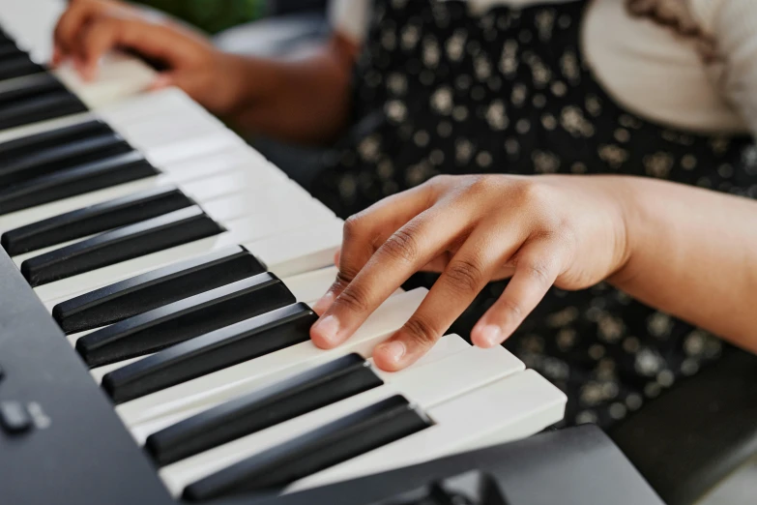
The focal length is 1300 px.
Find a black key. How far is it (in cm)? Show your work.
Pixel: (313, 452)
Edge pixels: (184, 498), (422, 413)
Apparent size = √((422 - 184)² + (498 - 413)²) = 253 px
Physical size ≈ 7.9 cm
Distance = focal length × physical size / apparent size = 1300 × 7.9 / 253 = 40.6 cm
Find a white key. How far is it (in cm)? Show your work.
Pixel: (403, 382)
Edge pixels: (162, 478), (510, 356)
Apparent size = √((510 - 162)² + (478 - 356)²) = 369 px
Physical size ≈ 12.2 cm
Distance = focal length × physical size / apparent size = 1300 × 12.2 / 369 = 43.0 cm
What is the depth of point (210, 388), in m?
0.433
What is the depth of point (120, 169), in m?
0.569
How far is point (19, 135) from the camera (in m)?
0.611
